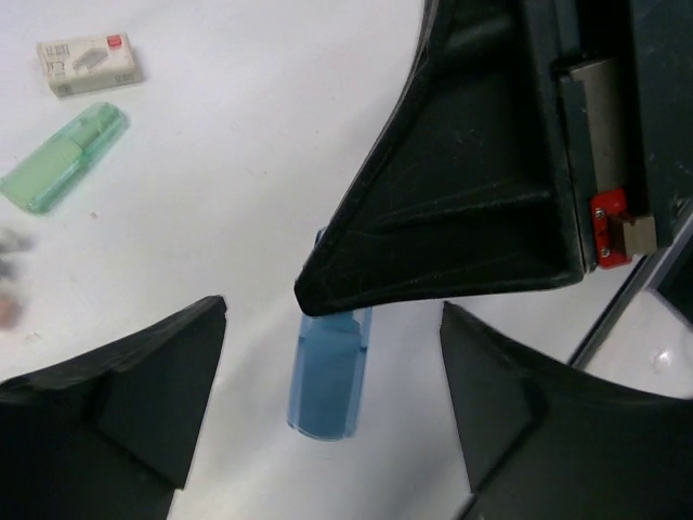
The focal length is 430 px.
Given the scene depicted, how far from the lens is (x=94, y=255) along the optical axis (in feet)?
0.82

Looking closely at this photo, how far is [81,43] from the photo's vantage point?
0.28 meters

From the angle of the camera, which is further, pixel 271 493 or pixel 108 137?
pixel 108 137

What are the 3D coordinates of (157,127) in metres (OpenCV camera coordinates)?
(-0.127, -0.092, 0.285)

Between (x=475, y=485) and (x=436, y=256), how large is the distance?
0.06 meters

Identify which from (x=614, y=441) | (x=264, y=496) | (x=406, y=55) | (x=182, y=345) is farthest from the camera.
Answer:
(x=406, y=55)

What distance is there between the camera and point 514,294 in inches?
11.85

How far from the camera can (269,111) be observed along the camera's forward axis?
30.6 centimetres

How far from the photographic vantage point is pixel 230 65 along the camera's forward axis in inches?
12.28

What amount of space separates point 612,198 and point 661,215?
0.01 m

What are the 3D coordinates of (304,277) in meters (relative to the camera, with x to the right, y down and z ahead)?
(-0.013, 0.004, 0.131)

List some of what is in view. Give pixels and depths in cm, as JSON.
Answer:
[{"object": "stubby blue marker", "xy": [328, 379], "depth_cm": 14.6}, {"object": "eraser", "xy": [89, 63], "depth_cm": 27.2}, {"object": "green marker", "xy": [63, 158], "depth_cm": 25.2}]

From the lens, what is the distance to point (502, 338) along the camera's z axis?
10.7 cm

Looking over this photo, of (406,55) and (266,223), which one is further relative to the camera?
(406,55)

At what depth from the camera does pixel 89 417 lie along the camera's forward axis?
75mm

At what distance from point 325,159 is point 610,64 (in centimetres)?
22.8

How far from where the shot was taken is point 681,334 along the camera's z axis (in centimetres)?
31.4

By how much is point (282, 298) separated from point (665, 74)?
21.8cm
